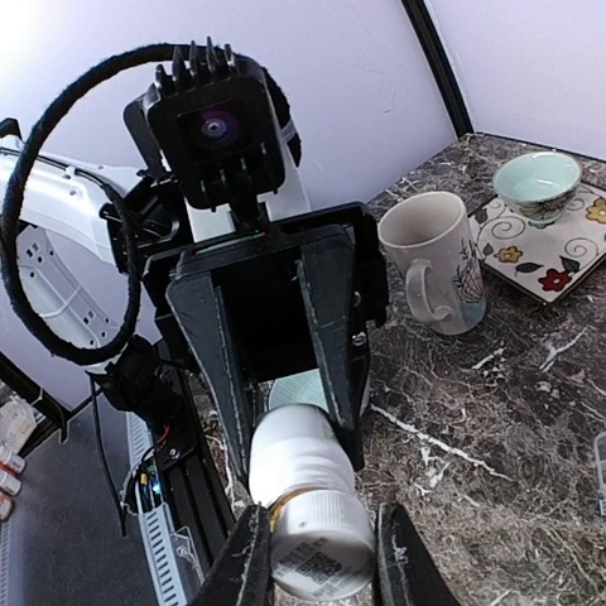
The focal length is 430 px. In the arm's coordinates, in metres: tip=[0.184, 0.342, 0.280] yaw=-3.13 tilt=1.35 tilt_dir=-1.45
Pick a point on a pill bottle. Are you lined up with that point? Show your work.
Pill bottle: at (301, 470)
Going straight down, the gripper lands at: (323, 523)
Offset right in the image ≈ -0.004 m
Offset up in the image ≈ 0.013 m
Image right, in the arm's axes = (cos(yaw), sin(yaw)) = (cos(-3.13), sin(-3.13)) = (-1.000, -0.012)
Image up, in the arm's axes = (-sin(yaw), cos(yaw)) = (0.012, -1.000)
Move = offset right × image right + offset up × image up = -0.004 × (-1.000, -0.012) + 0.013 × (0.012, -1.000) = (0.004, -0.013) m
Goal = tip + move = (0.184, 0.342) + (0.004, -0.013) = (0.188, 0.329) m
Distance to move = √(0.004² + (-0.013)²) = 0.014 m
Lined up (within 0.02 m)? 0.014 < 0.02, so yes
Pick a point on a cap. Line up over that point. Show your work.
Cap: at (323, 539)
Going straight down, the gripper lands at: (323, 523)
Offset right in the image ≈ 0.003 m
Offset up in the image ≈ -0.007 m
Image right, in the arm's axes = (cos(yaw), sin(yaw)) = (cos(-3.13), sin(-3.13)) = (-1.000, -0.012)
Image up, in the arm's axes = (-sin(yaw), cos(yaw)) = (0.012, -1.000)
Move = offset right × image right + offset up × image up = 0.003 × (-1.000, -0.012) + (-0.007) × (0.012, -1.000) = (-0.003, 0.007) m
Goal = tip + move = (0.184, 0.342) + (-0.003, 0.007) = (0.181, 0.349) m
Distance to move = √((-0.003)² + 0.007²) = 0.008 m
Lined up already (within 0.02 m)? 0.008 < 0.02, so yes
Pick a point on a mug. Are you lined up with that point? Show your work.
Mug: at (438, 274)
Going straight down, the gripper lands at: (323, 523)
Offset right in the image ≈ 0.041 m
Offset up in the image ≈ 0.288 m
Image right, in the arm's axes = (cos(yaw), sin(yaw)) = (cos(-3.13), sin(-3.13)) = (-1.000, -0.012)
Image up, in the arm's axes = (-sin(yaw), cos(yaw)) = (0.012, -1.000)
Move = offset right × image right + offset up × image up = 0.041 × (-1.000, -0.012) + 0.288 × (0.012, -1.000) = (-0.038, -0.288) m
Goal = tip + move = (0.184, 0.342) + (-0.038, -0.288) = (0.146, 0.054) m
Distance to move = √((-0.038)² + (-0.288)²) = 0.290 m
Lined up (within 0.02 m)? 0.290 ≥ 0.02, so no
